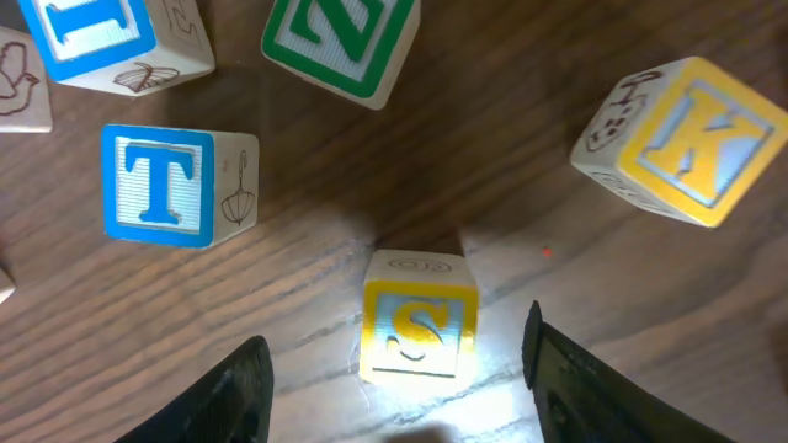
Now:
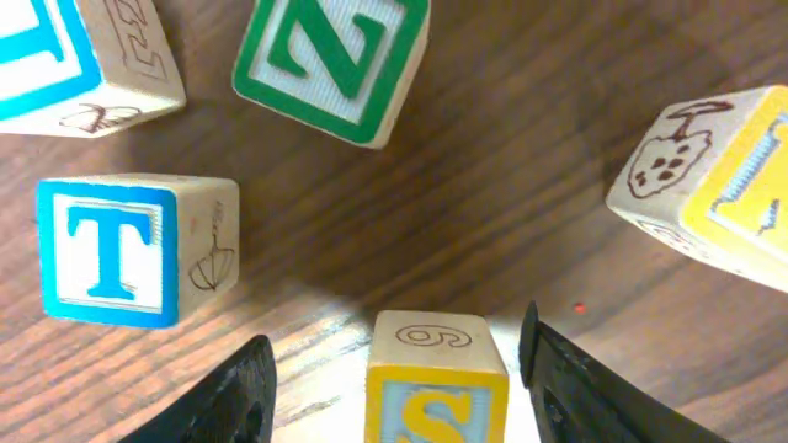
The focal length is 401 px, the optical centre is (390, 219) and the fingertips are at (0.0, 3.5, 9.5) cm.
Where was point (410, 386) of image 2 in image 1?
[399, 299]
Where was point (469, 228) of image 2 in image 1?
[454, 179]
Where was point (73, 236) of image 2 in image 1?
[129, 171]
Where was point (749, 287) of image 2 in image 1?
[687, 235]
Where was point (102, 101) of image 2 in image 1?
[153, 61]
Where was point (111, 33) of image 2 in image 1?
[160, 5]
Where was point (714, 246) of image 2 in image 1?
[644, 186]
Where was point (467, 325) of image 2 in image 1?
[449, 260]
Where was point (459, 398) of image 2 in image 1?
[438, 307]
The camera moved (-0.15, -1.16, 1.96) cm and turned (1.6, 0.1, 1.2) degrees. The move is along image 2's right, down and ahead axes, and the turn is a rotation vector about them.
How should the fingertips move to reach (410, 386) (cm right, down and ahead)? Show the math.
Match in image 1: (399, 299)
Lens distortion: small
Corrected for the turn = (399, 299) rotated by (-1.6, -0.1, -1.2) degrees = (400, 311)
Parallax in y = 311 - 386 = -75 px
Pixels from centre = 311 - 219 = 92 px
Depth = (focal length · move down - pixels from centre · move ahead) / parallax = (401 · (-1.16) - 92 · 1.96) / (-75) = (-465.16 - 180.32) / (-75) = -645.48 / (-75) = 8.6 cm
Right of the camera = (x - centre x) · depth / focal length = (410 - 390) · 8.6 / 401 = 0.4 cm
Down from the camera = (y - centre y) · depth / focal length = (386 - 219) · 8.6 / 401 = 3.6 cm
From the fingertips = (right, down, depth) - fingertips = (0.4, 3.6, 8.6) - (0.0, 3.5, 9.5) = (0.4, 0.1, -0.9) cm
Between the fingers? yes
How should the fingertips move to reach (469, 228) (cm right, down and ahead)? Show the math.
Match in image 1: (454, 179)
Lens distortion: small
Corrected for the turn = (454, 179) rotated by (-1.6, -0.1, -1.2) degrees = (452, 189)
Parallax in y = 189 - 228 = -39 px
Pixels from centre = 189 - 219 = -30 px
Depth = (focal length · move down - pixels from centre · move ahead) / parallax = (401 · (-1.16) - (-30) · 1.96) / (-39) = (-465.16 - (-58.8)) / (-39) = -406.36 / (-39) = 10.4 cm
Right of the camera = (x - centre x) · depth / focal length = (469 - 390) · 10.4 / 401 = 2.0 cm
Down from the camera = (y - centre y) · depth / focal length = (228 - 219) · 10.4 / 401 = 0.2 cm
From the fingertips = (right, down, depth) - fingertips = (2.0, 0.2, 10.4) - (0.0, 3.5, 9.5) = (2.0, -3.3, 0.9) cm
Between the fingers? no
